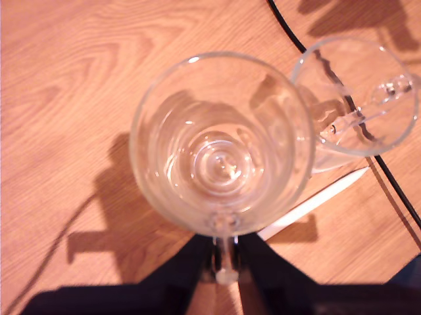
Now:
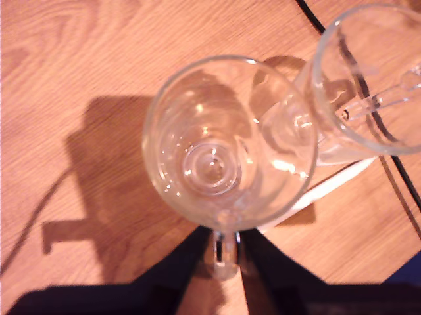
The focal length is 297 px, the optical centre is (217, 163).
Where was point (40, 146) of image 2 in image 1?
[69, 167]
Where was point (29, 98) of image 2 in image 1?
[61, 127]
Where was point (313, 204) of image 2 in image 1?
[311, 212]
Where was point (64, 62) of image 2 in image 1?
[90, 96]
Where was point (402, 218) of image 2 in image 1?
[397, 224]
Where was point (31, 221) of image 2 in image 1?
[61, 232]
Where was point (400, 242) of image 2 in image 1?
[397, 247]
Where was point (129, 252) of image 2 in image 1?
[145, 259]
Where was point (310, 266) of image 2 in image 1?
[312, 271]
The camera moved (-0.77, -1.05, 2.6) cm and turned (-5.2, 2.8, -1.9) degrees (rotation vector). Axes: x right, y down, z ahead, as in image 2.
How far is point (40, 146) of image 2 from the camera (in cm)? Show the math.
Same point in image 1: (69, 167)
Lens distortion: small
Without the rotation = (69, 167) rotated by (5.2, -2.8, 1.9) degrees = (50, 134)
Disparity in y = 134 - 146 = -12 px
Pixels from centre = 134 - 163 = -29 px
Depth = (focal length × move down - pixels from centre × move ahead) / disparity = (297 × (-1.05) - (-29) × 2.6) / (-12) = (-311.85 - (-75.4)) / (-12) = -236.45 / (-12) = 19.7 cm
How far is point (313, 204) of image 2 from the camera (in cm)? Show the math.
Same point in image 1: (311, 212)
Lens distortion: small
Without the rotation = (311, 212) rotated by (5.2, -2.8, 1.9) degrees = (293, 187)
Disparity in x = 293 - 313 = -20 px
Pixels from centre = 293 - 217 = 76 px
Depth = (focal length × move right - pixels from centre × move ahead) / disparity = (297 × (-0.77) - 76 × 2.6) / (-20) = (-228.69 - 197.6) / (-20) = -426.29 / (-20) = 21.3 cm
